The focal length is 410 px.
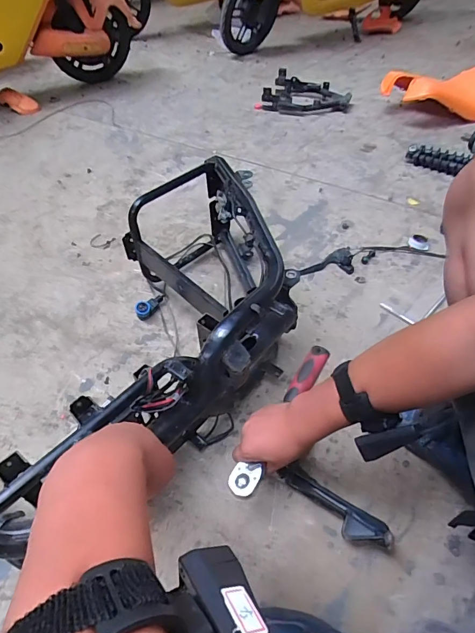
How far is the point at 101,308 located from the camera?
92.7cm

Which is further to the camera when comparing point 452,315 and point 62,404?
point 62,404

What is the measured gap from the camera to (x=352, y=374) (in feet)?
1.50

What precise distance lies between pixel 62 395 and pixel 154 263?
306 millimetres

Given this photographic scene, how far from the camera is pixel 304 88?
175.8 centimetres

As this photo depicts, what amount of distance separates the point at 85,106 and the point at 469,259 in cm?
173.1

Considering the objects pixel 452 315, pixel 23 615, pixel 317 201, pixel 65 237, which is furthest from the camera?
pixel 317 201

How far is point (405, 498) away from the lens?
0.63 metres

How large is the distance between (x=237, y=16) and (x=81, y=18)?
0.81 m

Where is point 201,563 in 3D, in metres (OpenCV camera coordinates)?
(-0.018, 0.122, 0.202)

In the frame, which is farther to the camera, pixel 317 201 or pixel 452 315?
pixel 317 201

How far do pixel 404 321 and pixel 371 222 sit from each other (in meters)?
0.37

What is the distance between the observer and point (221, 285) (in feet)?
3.17

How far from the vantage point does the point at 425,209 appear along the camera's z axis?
1170 mm

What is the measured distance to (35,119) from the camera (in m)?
1.63

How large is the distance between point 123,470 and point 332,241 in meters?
0.94

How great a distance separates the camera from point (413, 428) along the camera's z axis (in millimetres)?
444

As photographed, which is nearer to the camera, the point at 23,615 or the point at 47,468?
the point at 23,615

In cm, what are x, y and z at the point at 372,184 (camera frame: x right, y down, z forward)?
(41.7, -40.8, 127.2)

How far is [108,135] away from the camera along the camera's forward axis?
1511 millimetres

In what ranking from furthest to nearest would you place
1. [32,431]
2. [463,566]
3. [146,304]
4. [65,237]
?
[65,237], [146,304], [32,431], [463,566]

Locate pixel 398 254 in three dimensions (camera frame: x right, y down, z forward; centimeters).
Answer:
(40.5, -15.6, 103.3)

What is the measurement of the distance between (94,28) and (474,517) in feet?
6.54
